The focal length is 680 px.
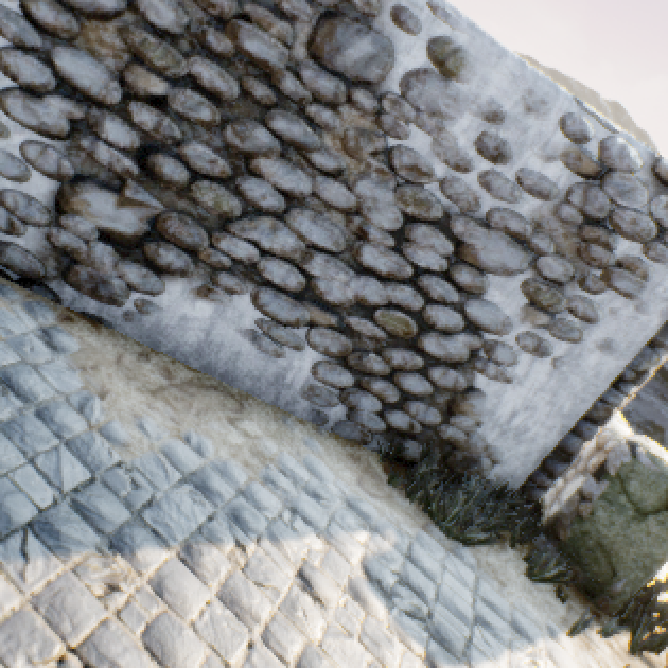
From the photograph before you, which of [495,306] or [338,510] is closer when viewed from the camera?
[338,510]

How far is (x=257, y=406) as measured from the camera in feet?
16.2

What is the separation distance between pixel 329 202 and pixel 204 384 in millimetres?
1509

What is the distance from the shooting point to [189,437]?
13.4ft

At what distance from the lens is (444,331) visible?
5136 millimetres

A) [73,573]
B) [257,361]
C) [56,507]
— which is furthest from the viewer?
[257,361]

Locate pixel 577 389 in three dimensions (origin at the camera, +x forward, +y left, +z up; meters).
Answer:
(5.67, -1.87, -0.38)

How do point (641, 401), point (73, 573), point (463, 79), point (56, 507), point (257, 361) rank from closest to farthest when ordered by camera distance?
point (73, 573)
point (56, 507)
point (463, 79)
point (257, 361)
point (641, 401)

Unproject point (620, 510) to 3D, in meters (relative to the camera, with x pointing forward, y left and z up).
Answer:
(5.72, -2.14, -1.28)

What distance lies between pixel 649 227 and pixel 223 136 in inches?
123

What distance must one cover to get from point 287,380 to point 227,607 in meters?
2.00

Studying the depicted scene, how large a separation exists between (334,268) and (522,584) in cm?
265

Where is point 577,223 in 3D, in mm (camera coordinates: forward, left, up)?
(4930, -1698, 813)

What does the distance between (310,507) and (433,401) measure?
1535 millimetres

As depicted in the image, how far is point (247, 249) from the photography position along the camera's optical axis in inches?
174

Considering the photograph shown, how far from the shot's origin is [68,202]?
3.99 meters

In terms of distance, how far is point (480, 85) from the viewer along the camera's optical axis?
426 cm

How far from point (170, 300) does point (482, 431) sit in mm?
2720

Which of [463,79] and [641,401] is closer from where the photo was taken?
[463,79]

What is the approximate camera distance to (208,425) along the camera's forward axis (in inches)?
170

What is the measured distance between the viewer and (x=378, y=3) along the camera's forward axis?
3.85m

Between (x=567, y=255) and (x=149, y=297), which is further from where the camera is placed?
(x=567, y=255)

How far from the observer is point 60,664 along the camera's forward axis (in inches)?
97.8
